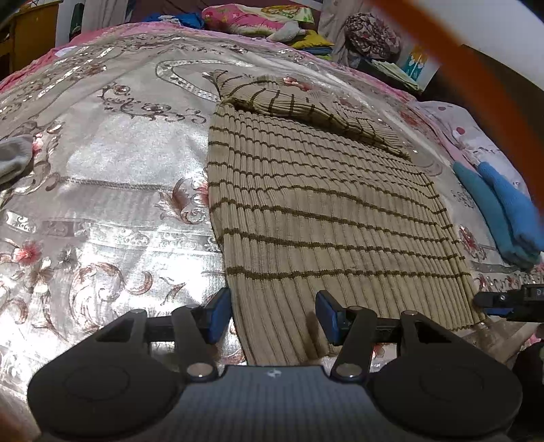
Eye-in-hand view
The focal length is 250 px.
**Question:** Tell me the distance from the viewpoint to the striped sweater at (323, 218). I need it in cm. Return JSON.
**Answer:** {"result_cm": 23.0}

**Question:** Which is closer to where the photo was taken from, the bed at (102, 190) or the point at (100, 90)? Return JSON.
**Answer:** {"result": "bed at (102, 190)"}

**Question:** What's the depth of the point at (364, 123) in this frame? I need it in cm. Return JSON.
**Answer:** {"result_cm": 40.6}

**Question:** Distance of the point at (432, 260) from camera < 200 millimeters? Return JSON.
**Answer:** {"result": false}

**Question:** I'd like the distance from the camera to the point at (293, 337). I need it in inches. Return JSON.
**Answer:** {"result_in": 6.3}

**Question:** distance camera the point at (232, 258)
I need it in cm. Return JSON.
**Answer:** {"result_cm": 17.5}

